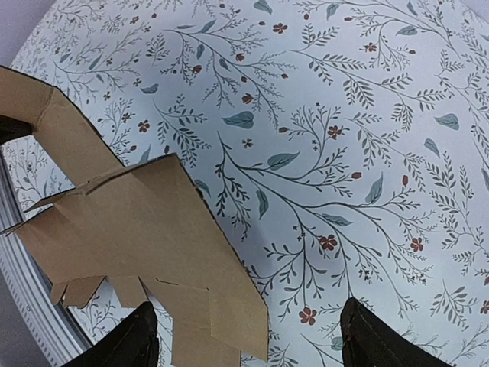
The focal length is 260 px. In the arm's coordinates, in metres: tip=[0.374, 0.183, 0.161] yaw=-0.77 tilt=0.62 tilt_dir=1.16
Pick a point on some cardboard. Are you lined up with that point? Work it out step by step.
Cardboard: pixel (84, 238)
Going straight down, the gripper lands at: (286, 258)
Error right in the picture ~ -0.202 m
Error up in the picture ~ 0.016 m
Picture right, in the arm's axes = (cos(yaw), sin(yaw)) = (cos(-0.77), sin(-0.77)) = (0.718, -0.696)
Picture up, in the arm's axes = (-sin(yaw), cos(yaw)) = (0.696, 0.718)
Move = error right * picture right + error up * picture up = -0.202 * (0.718, -0.696) + 0.016 * (0.696, 0.718) = (-0.134, 0.152) m
Target = tip + move = (0.374, 0.183) + (-0.134, 0.152) = (0.240, 0.335) m
Length of the move = sqrt((-0.134)**2 + 0.152**2) = 0.203 m
Lined up (within 0.02 m)? 0.203 >= 0.02, so no
